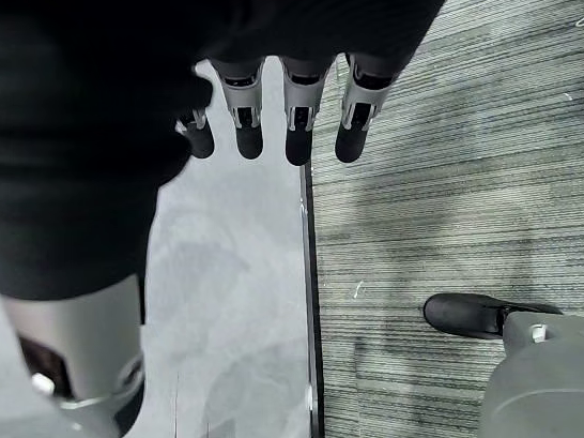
Operator: Estimate depth: the spot at pixel (x=448, y=378). In millimetres, please. Leave out the unit.
Robot: 618
Operator: Let me know how far beyond the spot at pixel (x=252, y=140) the spot at pixel (x=414, y=69) sits along the viewing direction. In millimetres, please. Leave out the unit.
Robot: 535
Operator: Tell me how far into the scene the spot at pixel (x=541, y=182) sits, measured from the camera. In millimetres, please. Leave out the unit.
Robot: 599
Operator: Which one is less deep in the scene, the spot at pixel (x=312, y=76) or the spot at pixel (x=244, y=46)?
Robot: spot at pixel (x=244, y=46)
Operator: Where along the depth axis is the spot at pixel (x=558, y=116), counting from the camera, in millimetres? Leave out the unit.
Robot: 601
